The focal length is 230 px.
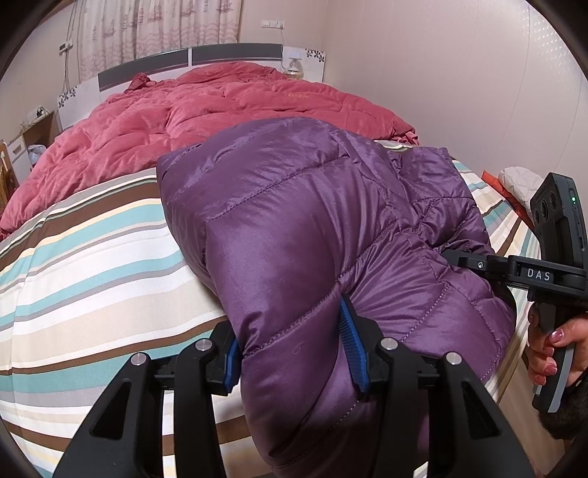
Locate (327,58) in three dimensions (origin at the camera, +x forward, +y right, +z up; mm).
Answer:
(1851, 388, 2105)

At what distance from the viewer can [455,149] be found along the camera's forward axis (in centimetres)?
107.1

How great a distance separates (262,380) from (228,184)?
115 millimetres

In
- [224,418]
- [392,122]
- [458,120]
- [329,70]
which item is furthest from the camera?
[329,70]

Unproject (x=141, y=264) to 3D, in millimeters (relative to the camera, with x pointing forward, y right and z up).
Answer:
(200, -161, -19)

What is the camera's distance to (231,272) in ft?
0.349

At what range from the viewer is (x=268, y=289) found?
0.099 meters

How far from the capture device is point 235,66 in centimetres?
139.3

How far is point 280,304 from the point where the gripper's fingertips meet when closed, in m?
0.034

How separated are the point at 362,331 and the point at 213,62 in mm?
2362

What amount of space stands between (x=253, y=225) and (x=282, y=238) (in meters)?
0.017

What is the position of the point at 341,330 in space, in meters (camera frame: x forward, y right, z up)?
(0.106, 0.024, -0.042)

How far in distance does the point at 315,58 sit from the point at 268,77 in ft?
3.118

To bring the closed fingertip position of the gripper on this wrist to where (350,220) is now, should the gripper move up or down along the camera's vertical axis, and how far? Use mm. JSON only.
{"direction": "up", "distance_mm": 51}

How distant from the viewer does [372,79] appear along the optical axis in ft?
4.876

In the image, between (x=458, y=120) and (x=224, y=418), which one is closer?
(x=224, y=418)

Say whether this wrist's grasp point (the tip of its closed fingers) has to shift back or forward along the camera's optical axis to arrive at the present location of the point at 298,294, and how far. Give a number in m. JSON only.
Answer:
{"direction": "back", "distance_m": 0.027}

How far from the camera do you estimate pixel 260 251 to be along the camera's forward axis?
0.108m

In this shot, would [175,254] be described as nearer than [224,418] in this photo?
No

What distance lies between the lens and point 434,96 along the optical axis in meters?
1.045

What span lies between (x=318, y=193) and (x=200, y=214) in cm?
7.3

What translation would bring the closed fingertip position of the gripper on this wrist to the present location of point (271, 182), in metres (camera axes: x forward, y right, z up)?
(0.003, -0.013, 0.073)

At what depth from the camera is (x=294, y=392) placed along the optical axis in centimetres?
8.1

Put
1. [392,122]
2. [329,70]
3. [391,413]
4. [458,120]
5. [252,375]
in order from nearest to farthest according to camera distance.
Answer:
[391,413] < [252,375] < [392,122] < [458,120] < [329,70]

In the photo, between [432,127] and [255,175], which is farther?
[432,127]

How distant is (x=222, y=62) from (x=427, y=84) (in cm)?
176.7

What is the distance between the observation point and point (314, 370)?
0.089 m
